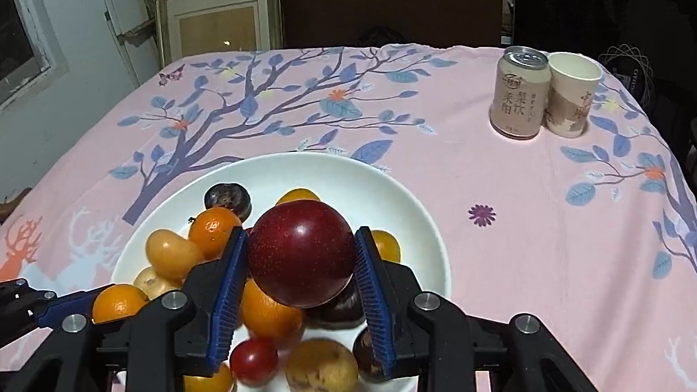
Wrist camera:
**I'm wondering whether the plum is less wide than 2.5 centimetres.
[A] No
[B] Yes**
[A] No

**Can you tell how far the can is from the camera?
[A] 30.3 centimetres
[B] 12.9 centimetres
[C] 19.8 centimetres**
[A] 30.3 centimetres

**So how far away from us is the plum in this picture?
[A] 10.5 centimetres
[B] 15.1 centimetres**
[A] 10.5 centimetres

